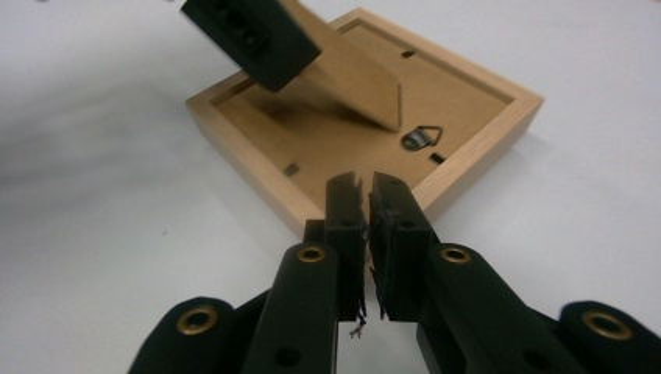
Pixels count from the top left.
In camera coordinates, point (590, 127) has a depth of 18 cm.
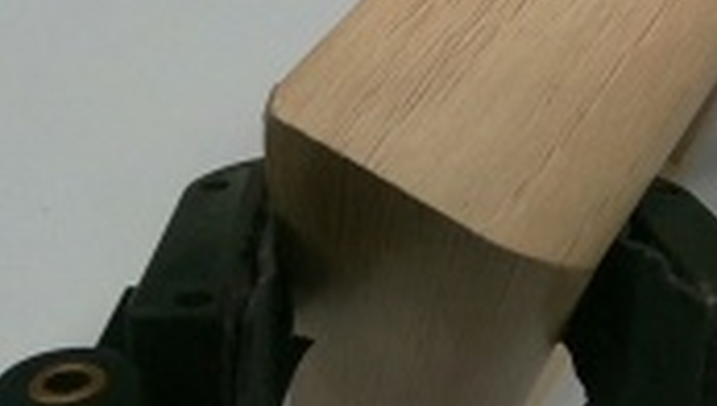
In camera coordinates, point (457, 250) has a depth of 7 cm.
